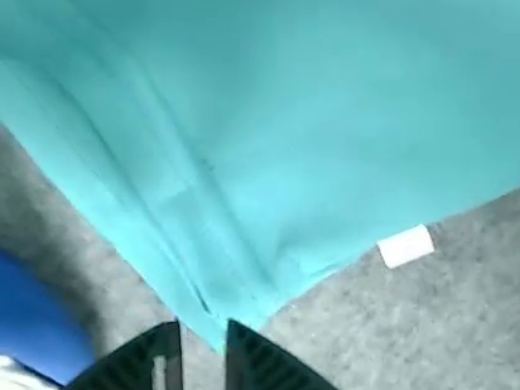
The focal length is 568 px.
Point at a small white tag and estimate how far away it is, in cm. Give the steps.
Pixel: (405, 246)
Opposite edges: (383, 256), (431, 237)
Apparent size = √((431 − 383)² + (256 − 237)²) = 52 px
Actual size ≈ 1.6 cm
Depth = focal length × actual size ÷ apparent size = 568 × 1.6 ÷ 52 = 17.5 cm
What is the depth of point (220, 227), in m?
0.166
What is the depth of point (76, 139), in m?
0.152
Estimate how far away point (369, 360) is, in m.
0.193
